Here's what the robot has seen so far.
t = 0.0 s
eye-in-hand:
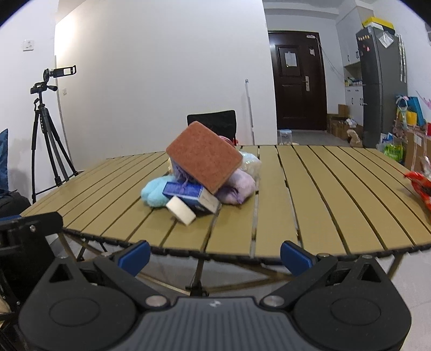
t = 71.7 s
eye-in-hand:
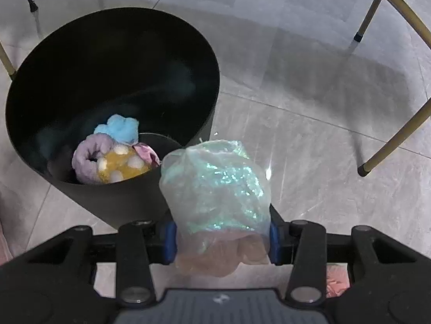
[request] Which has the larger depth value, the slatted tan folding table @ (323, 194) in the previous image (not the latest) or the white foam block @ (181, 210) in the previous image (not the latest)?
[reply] slatted tan folding table
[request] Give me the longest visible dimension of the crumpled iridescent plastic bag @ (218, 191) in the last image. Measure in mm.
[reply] 59
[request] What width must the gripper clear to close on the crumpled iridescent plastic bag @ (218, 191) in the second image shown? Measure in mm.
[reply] 42
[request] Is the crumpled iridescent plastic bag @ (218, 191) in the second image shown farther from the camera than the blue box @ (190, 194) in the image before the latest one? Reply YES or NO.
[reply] NO
